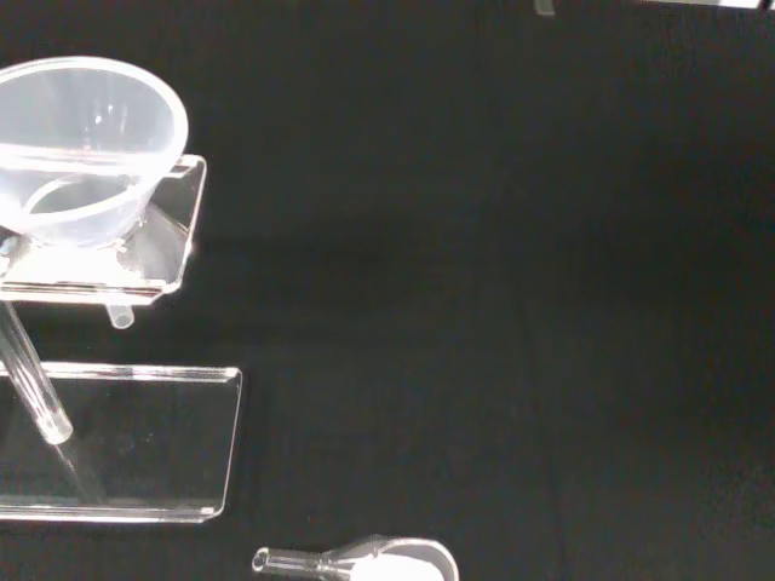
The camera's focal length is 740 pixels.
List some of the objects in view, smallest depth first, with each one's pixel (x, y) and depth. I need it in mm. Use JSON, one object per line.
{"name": "clear plastic funnel", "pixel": [86, 143], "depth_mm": 299}
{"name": "clear acrylic stand", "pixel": [79, 441], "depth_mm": 429}

